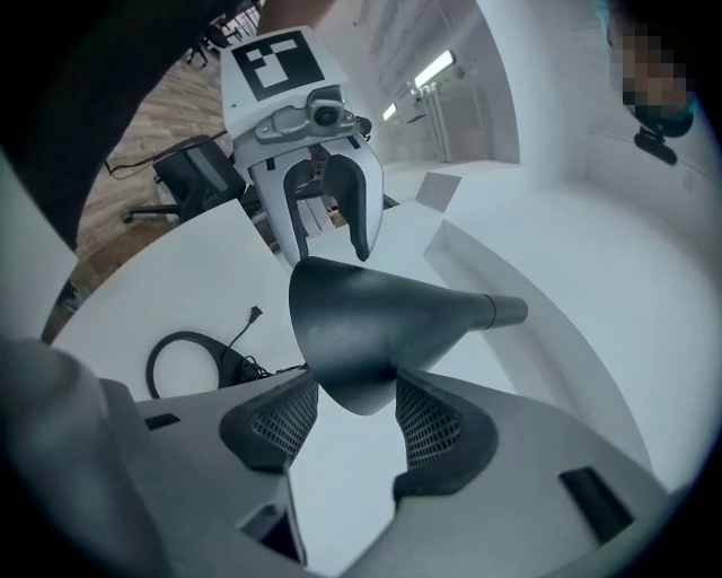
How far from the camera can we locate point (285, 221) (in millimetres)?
120

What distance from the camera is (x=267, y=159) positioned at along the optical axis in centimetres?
10.1

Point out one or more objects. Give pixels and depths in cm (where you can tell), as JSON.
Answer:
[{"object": "coiled black cable", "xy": [249, 369]}, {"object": "shade", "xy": [371, 329], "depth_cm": 10.9}]

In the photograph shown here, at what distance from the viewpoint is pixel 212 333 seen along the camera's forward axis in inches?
10.08

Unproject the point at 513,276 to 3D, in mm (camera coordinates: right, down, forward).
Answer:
(499, -37, 441)

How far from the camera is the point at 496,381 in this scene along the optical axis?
0.370m

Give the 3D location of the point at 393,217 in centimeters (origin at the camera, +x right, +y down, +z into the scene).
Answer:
(19.8, -41.9, 96.5)

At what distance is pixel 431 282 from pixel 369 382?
727 mm

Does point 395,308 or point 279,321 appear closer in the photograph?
point 395,308

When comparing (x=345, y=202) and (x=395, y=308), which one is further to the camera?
(x=345, y=202)

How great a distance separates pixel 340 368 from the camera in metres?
0.101

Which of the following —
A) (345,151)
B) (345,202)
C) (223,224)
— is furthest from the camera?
(223,224)

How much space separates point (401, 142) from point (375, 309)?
6.025 metres

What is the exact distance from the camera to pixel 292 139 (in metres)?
0.098

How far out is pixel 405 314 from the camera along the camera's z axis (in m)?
0.119

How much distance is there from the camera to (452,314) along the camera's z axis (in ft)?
0.454

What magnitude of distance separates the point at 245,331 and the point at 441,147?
11.773ft

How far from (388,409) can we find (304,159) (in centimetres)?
57.4
